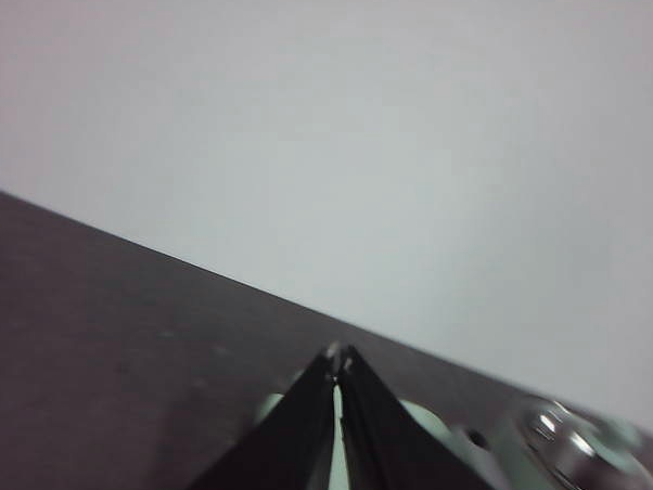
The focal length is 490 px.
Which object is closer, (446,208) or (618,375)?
(446,208)

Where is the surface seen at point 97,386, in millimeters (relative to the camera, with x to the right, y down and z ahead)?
(-203, 126, 444)

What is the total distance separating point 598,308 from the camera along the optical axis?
0.873 meters

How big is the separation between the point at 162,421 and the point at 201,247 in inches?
13.61

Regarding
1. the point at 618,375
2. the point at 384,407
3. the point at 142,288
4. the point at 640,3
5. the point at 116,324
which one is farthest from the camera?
the point at 618,375

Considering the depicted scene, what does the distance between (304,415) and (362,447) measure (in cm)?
1.1

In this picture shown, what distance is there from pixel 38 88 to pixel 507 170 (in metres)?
0.672

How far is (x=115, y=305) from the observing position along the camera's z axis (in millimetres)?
566

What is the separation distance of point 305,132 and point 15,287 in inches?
16.00

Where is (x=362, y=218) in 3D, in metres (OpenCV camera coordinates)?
(0.057, -0.042, 0.770)

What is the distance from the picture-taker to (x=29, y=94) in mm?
653

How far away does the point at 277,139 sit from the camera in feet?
2.337

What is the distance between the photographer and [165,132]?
69.0 cm

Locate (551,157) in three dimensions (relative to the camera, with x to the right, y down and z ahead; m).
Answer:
(0.352, -0.137, 0.767)

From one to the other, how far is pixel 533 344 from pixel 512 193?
11.50 inches

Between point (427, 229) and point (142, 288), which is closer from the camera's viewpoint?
point (142, 288)

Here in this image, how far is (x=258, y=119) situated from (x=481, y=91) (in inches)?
12.88

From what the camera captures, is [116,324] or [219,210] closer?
[116,324]

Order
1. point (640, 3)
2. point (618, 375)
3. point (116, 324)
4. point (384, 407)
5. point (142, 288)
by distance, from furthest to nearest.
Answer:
point (618, 375)
point (640, 3)
point (142, 288)
point (116, 324)
point (384, 407)

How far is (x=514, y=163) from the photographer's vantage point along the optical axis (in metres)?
0.764

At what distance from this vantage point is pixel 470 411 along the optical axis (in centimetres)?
71.6

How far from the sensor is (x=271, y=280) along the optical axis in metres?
0.786

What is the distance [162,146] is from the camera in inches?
27.39
